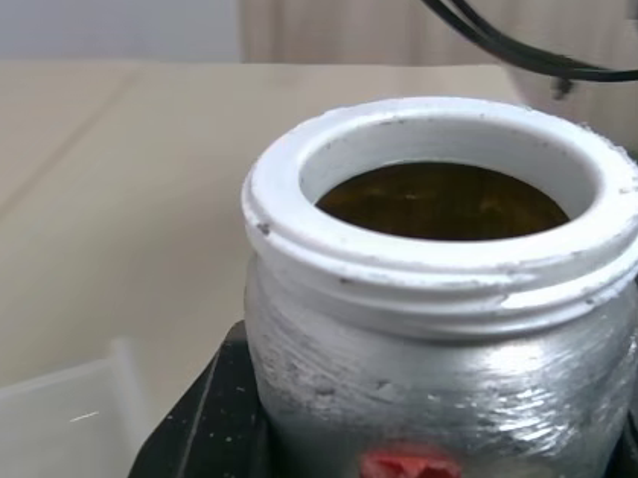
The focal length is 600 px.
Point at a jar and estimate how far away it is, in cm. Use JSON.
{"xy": [431, 285], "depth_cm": 5.1}
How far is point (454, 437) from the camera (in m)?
0.057
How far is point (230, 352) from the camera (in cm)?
7.6
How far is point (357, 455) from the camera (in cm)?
6.0
